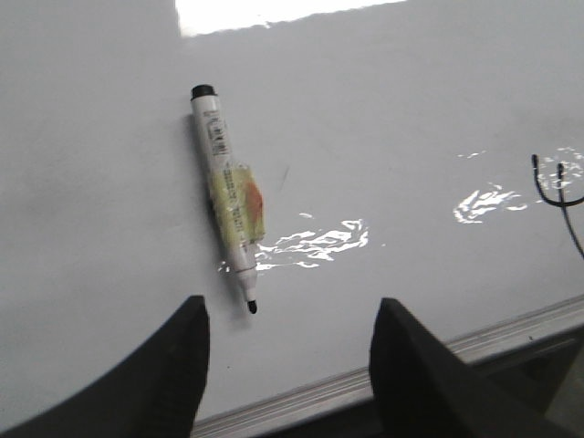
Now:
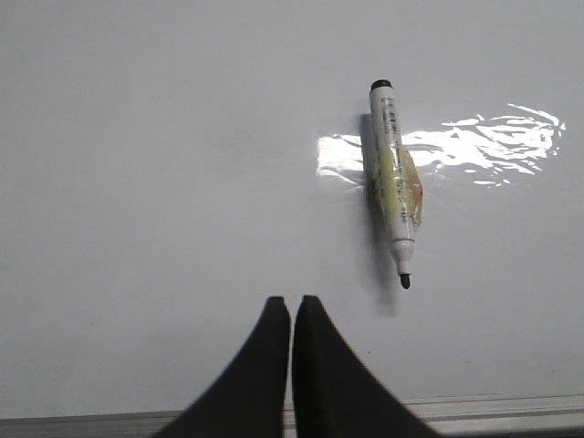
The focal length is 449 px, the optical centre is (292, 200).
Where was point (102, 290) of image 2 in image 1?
out of view
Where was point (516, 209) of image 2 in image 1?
[354, 198]
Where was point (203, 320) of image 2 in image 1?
[53, 382]
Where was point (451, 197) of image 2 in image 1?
[292, 197]
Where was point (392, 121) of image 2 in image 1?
[220, 139]
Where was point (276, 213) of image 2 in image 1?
[110, 251]
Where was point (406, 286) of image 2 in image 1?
[254, 310]
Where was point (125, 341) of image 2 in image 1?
out of view
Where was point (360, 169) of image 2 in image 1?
[196, 181]
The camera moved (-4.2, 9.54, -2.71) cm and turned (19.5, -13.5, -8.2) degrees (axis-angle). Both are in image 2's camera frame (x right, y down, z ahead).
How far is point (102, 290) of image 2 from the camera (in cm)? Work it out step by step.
In image 1: out of view, so can't triangulate
Depth by eye ≈ 25.7 cm
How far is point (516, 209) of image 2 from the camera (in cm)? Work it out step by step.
In image 1: (354, 198)
Lens distortion: small
Corrected for the turn = (354, 198) rotated by (-19.5, 13.5, 8.2) degrees = (464, 381)
Shift in y = 381 − 209 = 172 px
Pixels from centre = 381 − 200 = 181 px
Depth = (focal length × move down − pixels from centre × move ahead) / shift = (449 × 9.54 − 181 × (-2.71)) / 172 = (4283.46 − (-490.51)) / 172 = 4773.97 / 172 = 27.8 cm
